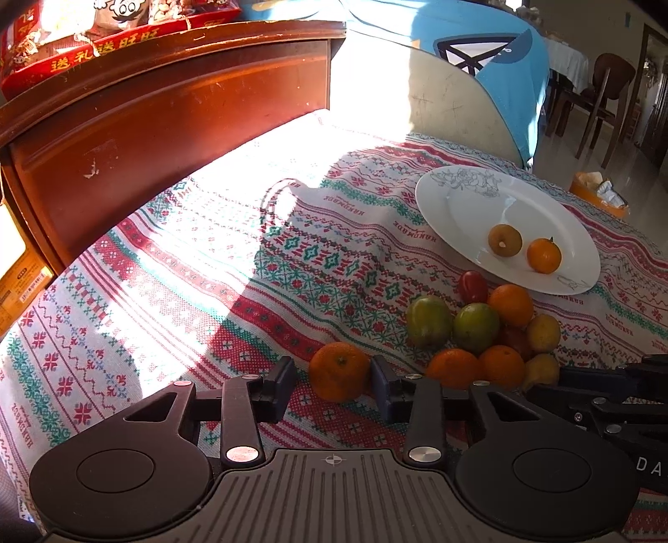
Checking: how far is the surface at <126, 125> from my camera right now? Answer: I'd estimate 20.1 cm.
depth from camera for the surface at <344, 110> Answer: Close to 45.3 cm.
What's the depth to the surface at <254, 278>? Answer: It's roughly 20.8 cm from the lens.
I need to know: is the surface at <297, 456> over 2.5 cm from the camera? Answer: Yes
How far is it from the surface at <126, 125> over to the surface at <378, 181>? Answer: Straight line: 25.5 cm.
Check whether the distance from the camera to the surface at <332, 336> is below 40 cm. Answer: Yes
